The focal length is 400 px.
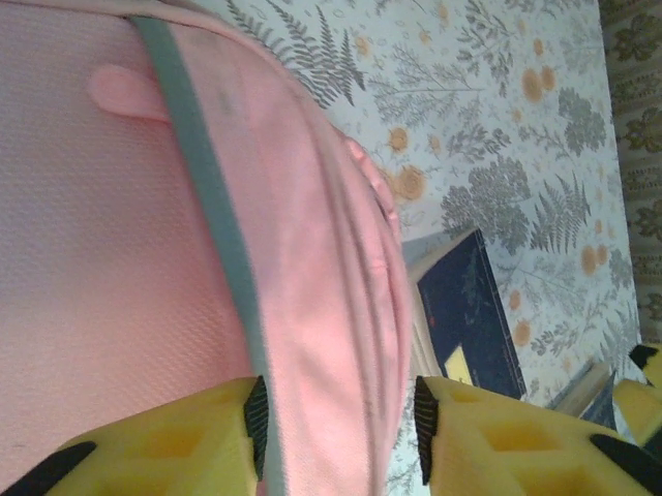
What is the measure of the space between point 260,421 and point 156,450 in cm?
2.2

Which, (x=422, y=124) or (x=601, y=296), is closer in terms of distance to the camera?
(x=422, y=124)

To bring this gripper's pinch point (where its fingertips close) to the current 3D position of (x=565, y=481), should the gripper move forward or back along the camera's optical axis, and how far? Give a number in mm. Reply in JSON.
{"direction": "back", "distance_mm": 35}

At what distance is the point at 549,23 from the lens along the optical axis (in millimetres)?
500

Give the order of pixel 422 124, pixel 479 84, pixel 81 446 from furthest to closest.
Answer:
pixel 479 84
pixel 422 124
pixel 81 446

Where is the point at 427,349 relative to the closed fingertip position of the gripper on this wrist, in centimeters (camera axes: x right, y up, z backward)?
(7.0, -4.3, -21.5)

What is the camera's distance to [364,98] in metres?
0.326

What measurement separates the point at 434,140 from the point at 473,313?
163mm

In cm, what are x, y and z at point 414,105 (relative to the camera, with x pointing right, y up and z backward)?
(7.1, 12.7, -35.9)

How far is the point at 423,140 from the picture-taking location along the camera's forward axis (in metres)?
0.363

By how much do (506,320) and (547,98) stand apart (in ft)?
0.931

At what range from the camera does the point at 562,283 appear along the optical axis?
19.25 inches

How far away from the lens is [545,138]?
482 millimetres

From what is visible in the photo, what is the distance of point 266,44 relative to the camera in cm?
27.9

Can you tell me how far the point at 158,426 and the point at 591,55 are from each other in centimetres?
69.7

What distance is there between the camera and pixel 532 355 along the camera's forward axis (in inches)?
17.54

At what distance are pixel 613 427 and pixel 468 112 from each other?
0.484 m

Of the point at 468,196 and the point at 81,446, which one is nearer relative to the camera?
the point at 81,446

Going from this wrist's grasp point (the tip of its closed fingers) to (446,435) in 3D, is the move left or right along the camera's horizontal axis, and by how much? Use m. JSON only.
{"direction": "right", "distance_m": 0.018}

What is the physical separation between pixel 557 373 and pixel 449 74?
0.362 meters

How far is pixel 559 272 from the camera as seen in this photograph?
0.486 metres

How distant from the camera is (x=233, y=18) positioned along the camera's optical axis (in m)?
0.266

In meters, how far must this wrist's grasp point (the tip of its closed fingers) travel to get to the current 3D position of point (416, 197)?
0.281

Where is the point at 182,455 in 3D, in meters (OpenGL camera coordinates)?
(-0.027, -0.037, -0.072)

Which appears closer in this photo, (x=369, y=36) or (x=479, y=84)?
(x=369, y=36)

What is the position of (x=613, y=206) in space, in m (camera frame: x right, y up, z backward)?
(0.405, 0.062, -0.578)

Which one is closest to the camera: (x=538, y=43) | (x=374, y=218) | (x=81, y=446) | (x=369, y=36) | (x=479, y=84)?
(x=81, y=446)
